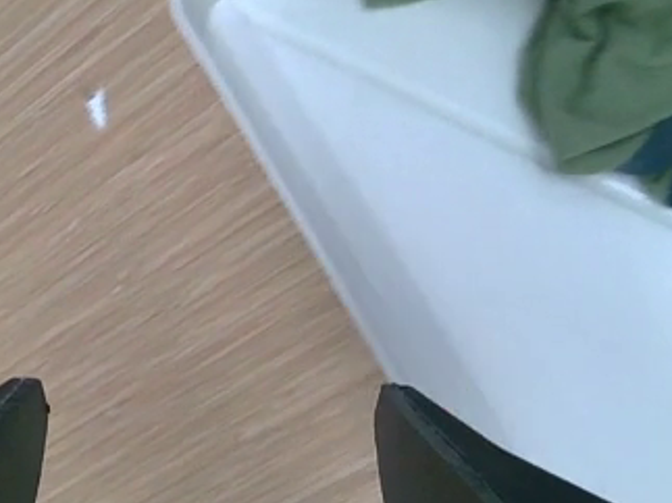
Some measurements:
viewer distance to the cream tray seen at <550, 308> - 29.7 cm
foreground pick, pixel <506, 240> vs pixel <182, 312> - pixel <506, 240>
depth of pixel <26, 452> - 13.3 cm
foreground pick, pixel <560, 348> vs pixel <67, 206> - pixel <560, 348>
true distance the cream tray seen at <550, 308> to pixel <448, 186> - 5.6 cm
